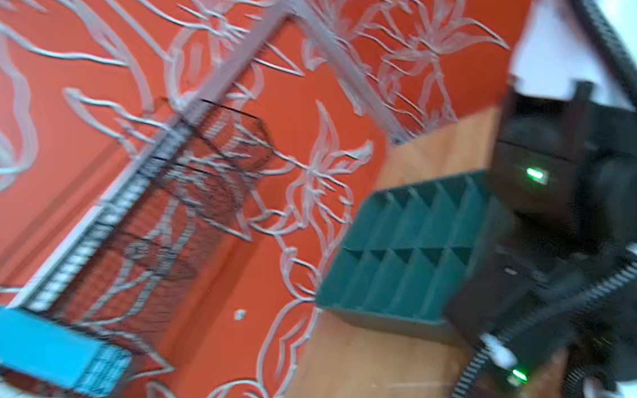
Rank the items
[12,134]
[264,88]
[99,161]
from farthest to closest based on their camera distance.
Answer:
1. [264,88]
2. [99,161]
3. [12,134]

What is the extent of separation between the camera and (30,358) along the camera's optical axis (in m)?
0.46

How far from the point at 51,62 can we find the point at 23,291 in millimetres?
294

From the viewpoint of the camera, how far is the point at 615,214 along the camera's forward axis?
15.8 centimetres

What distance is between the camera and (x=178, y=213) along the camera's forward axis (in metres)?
0.68

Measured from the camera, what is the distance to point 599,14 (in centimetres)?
15.7

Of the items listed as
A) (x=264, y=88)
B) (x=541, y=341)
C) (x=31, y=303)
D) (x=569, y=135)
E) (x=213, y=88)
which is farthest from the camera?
(x=264, y=88)

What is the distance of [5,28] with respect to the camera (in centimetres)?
60.9

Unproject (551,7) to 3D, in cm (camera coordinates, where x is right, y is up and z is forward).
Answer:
(11.8, 9.1, 18.1)

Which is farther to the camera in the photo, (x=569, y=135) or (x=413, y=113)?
(x=413, y=113)

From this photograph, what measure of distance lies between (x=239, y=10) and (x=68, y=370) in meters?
0.64

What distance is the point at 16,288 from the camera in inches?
21.68

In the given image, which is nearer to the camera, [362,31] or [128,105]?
[128,105]

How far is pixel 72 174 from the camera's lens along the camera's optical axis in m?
0.61

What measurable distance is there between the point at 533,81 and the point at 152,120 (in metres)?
0.62

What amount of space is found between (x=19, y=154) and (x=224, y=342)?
14.58 inches

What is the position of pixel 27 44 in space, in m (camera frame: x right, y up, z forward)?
(-0.374, 0.186, 0.617)

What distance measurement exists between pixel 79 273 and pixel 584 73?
621mm

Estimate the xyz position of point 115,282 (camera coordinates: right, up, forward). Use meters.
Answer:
(-0.285, -0.118, 0.611)

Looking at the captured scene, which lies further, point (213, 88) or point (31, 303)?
point (213, 88)

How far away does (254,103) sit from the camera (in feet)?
2.67

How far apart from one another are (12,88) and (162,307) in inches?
12.89

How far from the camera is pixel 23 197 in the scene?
0.58 meters
